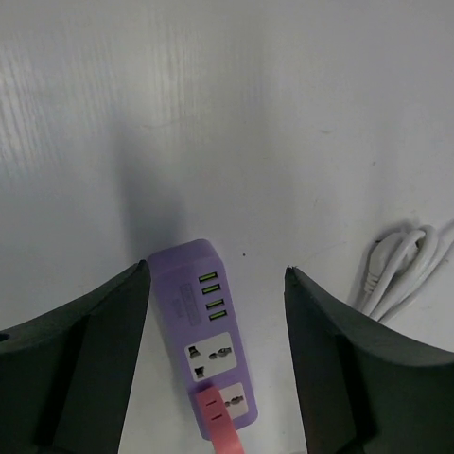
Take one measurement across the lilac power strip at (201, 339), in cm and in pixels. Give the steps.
Real size ≈ 4.9 cm
Edges: (171, 349), (238, 328)
Size in the image = √((238 - 171)² + (349 - 328)²) = 70 px
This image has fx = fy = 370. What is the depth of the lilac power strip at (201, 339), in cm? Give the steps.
Distance from the camera = focal length · real size / size in the image = 370 · 4.9 / 70 = 25.9 cm
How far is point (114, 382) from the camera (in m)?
0.11
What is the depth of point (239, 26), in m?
0.23
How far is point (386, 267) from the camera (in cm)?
30.0
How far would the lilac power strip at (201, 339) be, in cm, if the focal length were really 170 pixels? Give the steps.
Distance from the camera = focal length · real size / size in the image = 170 · 4.9 / 70 = 11.9 cm
